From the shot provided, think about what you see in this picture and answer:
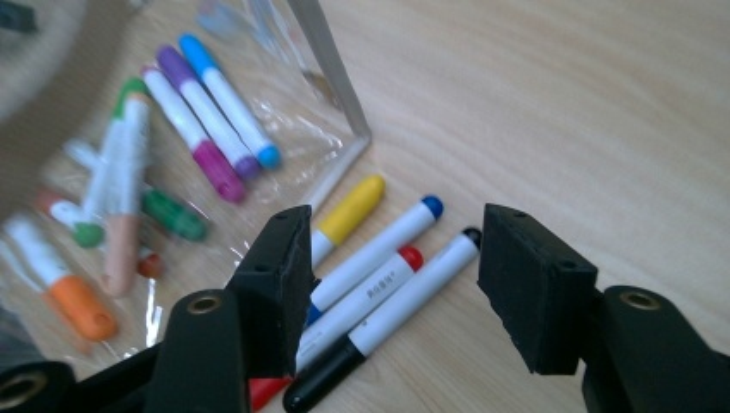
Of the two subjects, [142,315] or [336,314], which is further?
[142,315]

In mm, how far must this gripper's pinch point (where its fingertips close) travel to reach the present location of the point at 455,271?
98

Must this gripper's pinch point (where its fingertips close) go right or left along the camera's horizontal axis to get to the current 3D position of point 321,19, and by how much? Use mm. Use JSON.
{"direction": "left", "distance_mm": 26}

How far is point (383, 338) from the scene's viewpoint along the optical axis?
19.1cm

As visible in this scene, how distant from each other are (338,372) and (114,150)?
195 millimetres

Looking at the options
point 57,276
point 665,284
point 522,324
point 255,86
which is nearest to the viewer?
point 522,324

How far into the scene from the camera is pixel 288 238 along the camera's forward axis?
86 millimetres

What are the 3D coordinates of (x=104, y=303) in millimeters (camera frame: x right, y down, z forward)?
(-157, 59, 224)

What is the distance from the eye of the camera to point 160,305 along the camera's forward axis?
8.79 inches

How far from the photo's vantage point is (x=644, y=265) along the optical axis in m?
0.196

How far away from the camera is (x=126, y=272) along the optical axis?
22.9cm

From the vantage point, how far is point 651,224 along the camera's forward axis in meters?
0.202

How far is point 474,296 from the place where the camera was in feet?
0.664

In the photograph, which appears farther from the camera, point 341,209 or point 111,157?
point 111,157

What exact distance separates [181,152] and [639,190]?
28.6cm

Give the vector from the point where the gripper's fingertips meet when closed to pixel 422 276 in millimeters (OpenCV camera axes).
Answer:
(22, 30, 84)

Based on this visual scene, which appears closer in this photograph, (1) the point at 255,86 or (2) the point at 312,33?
(2) the point at 312,33

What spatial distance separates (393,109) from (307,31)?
10.1 cm

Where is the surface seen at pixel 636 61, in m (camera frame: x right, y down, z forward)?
(0.172, -0.092, 0.235)

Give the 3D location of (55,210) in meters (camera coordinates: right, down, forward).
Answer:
(-0.198, 0.003, 0.239)

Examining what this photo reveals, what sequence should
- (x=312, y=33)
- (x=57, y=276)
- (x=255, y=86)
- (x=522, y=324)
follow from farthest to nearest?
(x=255, y=86), (x=57, y=276), (x=312, y=33), (x=522, y=324)

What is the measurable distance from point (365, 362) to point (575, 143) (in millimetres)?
176

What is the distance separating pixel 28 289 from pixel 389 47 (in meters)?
0.288

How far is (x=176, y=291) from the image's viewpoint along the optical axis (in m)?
0.225

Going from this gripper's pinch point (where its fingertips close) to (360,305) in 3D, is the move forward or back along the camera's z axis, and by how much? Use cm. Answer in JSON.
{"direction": "forward", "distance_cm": 8.3}

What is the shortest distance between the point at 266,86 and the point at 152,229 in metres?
0.122

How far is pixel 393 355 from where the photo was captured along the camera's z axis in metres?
0.198
